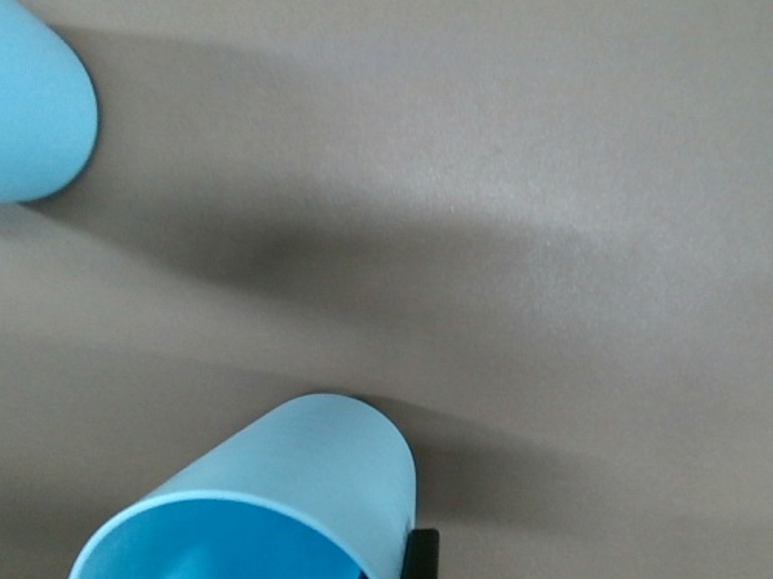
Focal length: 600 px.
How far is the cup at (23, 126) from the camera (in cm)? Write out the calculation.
Real size ≈ 5.3 cm
Edge pixels: (23, 8), (23, 199)
Apparent size = 199 − 8 = 191 px
Depth = focal length × real size / apparent size = 600 × 5.3 / 191 = 16.6 cm
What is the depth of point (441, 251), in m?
0.21
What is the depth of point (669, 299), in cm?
20.8
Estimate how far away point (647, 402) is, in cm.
21.4
